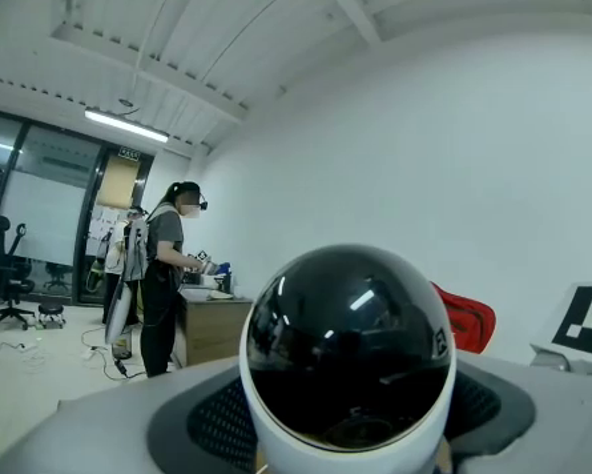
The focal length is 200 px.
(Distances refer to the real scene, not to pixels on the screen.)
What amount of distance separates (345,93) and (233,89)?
1640mm

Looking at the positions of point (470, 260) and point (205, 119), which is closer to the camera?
point (470, 260)

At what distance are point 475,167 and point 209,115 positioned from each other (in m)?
3.23

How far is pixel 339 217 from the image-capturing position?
1.07 metres

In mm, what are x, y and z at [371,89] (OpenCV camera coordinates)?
(435, -960, 1089)

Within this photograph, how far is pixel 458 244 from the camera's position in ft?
1.99

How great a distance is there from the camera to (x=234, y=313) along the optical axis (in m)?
1.41

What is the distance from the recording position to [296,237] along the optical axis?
1287mm

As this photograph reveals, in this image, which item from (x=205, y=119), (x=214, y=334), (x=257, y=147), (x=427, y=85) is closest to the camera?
(x=427, y=85)

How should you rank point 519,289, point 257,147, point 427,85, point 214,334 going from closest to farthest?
point 519,289 < point 427,85 < point 214,334 < point 257,147

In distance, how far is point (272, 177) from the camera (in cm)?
164.4

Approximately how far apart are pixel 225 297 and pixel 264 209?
72.8 centimetres

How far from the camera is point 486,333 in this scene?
0.37m

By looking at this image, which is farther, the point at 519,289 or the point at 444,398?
the point at 519,289

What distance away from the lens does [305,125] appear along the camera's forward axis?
1.49 metres

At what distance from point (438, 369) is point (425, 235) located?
2.659 feet

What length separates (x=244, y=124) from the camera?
8.119 feet

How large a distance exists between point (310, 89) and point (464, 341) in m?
2.01

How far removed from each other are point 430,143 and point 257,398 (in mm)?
1067

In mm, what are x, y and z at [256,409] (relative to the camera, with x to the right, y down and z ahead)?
(-22, 76, 73)

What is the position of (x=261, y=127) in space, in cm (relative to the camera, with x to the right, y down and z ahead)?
(-39.3, -115.5, 205.4)

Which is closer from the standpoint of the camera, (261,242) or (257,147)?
(261,242)

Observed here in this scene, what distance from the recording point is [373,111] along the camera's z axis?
3.433ft
